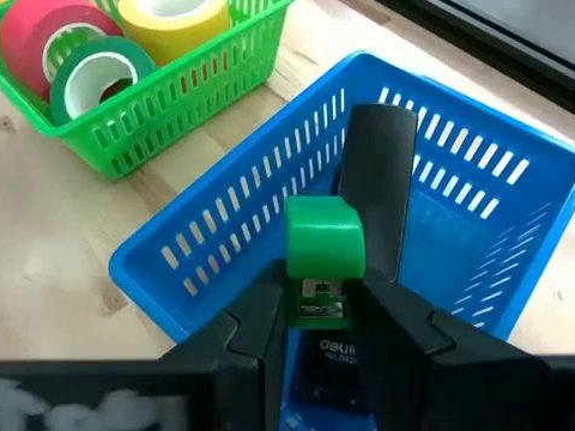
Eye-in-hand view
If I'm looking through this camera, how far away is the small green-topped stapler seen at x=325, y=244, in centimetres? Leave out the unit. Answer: 9
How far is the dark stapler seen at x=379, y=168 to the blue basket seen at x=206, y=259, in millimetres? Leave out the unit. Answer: 81
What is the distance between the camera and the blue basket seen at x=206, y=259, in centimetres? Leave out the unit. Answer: 17
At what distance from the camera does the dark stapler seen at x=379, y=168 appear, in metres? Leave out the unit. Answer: 0.15
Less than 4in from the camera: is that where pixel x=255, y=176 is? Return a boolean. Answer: False
